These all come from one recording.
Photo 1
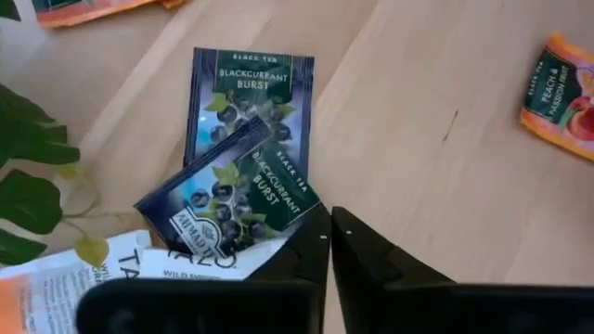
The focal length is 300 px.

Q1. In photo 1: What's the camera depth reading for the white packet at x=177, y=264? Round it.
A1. About 6 inches

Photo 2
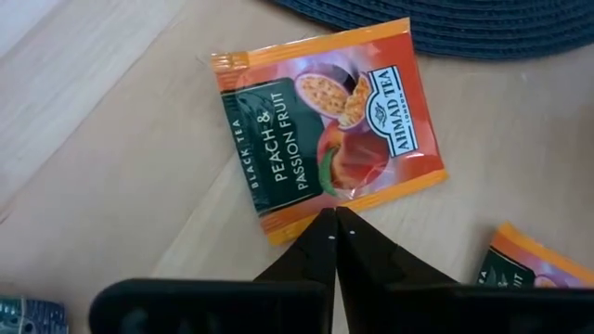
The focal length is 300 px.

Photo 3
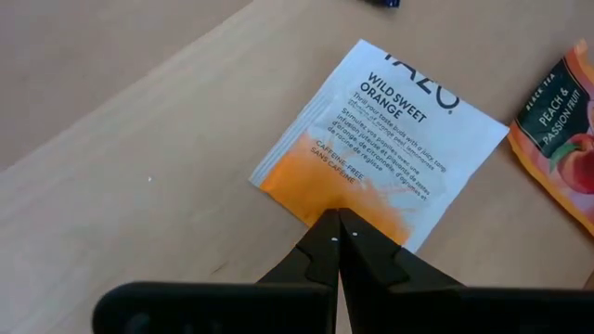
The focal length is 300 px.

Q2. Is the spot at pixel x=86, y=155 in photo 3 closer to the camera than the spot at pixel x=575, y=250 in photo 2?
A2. Yes

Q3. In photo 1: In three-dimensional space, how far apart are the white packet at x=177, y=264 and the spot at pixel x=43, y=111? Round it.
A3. About 4 inches

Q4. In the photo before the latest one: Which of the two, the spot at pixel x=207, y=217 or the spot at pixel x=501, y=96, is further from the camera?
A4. The spot at pixel x=501, y=96

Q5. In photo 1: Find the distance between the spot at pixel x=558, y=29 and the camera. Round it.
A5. About 7 inches

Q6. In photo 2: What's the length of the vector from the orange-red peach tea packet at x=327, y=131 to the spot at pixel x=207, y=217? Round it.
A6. About 2 inches

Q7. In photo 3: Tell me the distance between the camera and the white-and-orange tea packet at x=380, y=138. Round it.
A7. About 4 inches

